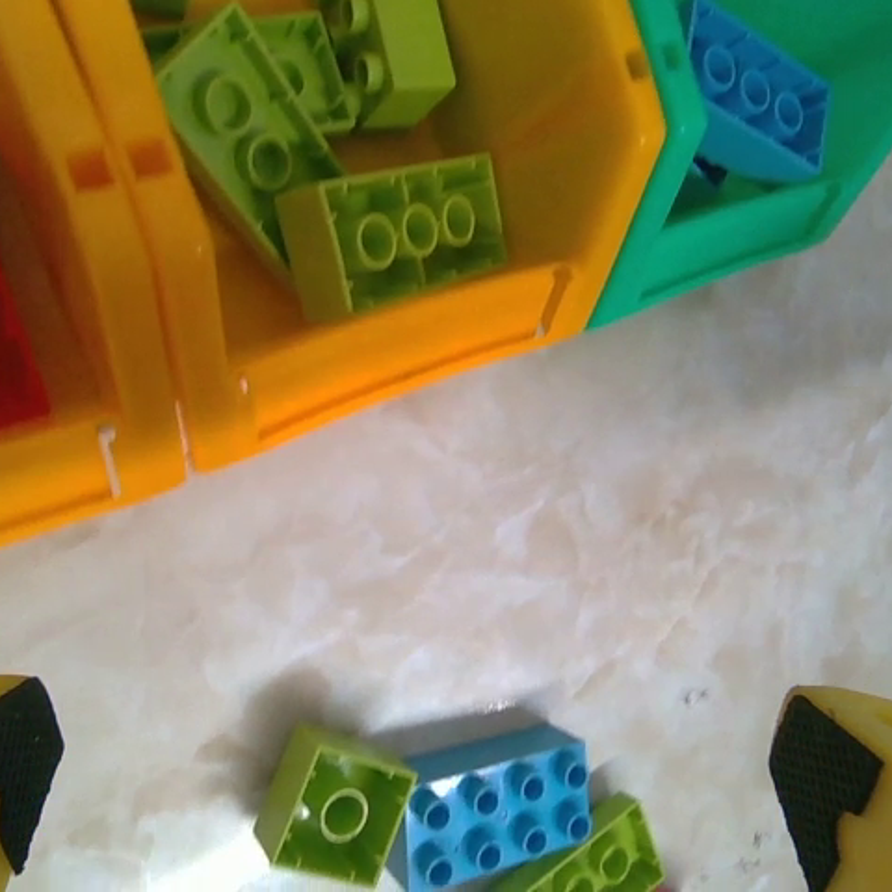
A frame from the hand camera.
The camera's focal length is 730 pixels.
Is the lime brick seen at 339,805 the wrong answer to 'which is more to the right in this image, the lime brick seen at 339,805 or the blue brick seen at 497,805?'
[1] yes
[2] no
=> [1]
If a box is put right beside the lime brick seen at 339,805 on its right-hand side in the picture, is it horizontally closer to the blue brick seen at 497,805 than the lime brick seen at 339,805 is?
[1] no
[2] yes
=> [2]
